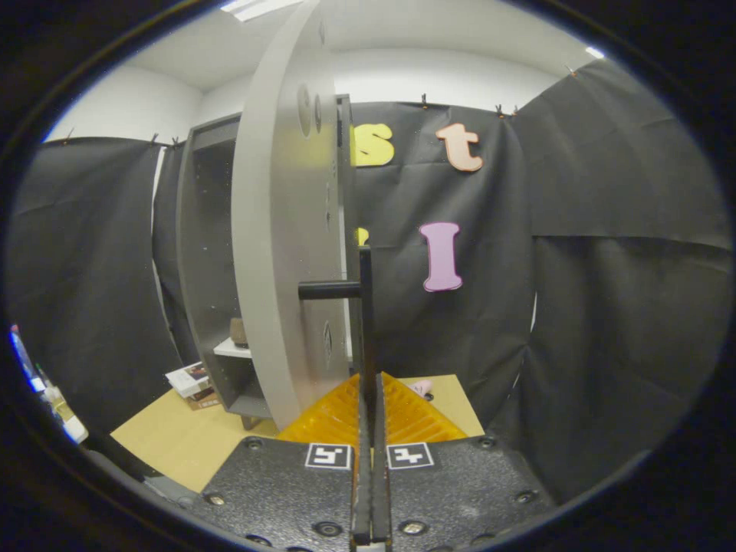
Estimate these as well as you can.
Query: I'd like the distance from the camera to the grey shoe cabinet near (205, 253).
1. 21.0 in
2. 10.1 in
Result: 1
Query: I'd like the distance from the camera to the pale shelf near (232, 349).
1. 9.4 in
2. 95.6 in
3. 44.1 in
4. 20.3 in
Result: 4
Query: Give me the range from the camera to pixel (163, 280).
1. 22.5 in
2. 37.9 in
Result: 2
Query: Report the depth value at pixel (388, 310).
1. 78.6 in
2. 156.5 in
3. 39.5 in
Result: 3
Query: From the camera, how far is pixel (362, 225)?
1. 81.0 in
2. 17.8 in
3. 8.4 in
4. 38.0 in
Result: 4
